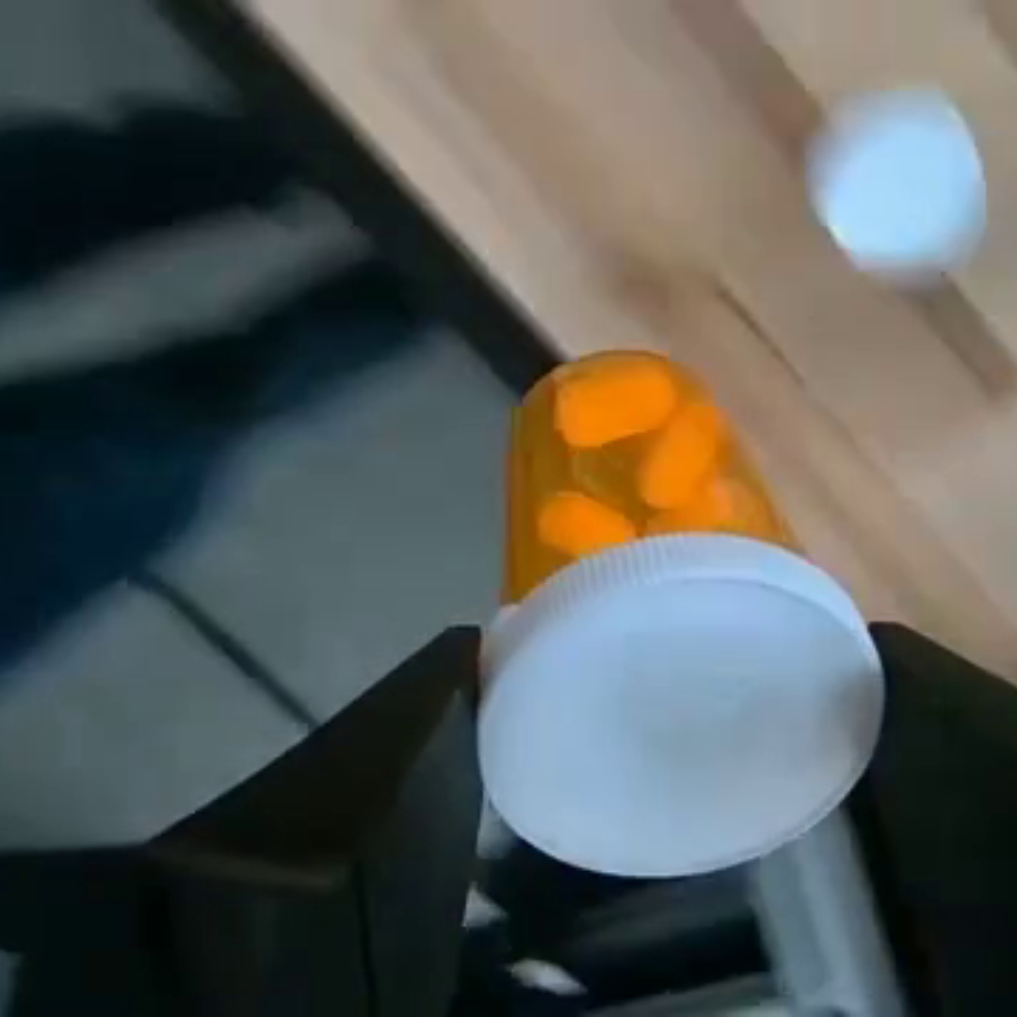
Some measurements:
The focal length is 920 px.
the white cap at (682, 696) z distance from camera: 9.5cm
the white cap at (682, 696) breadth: 4.2cm
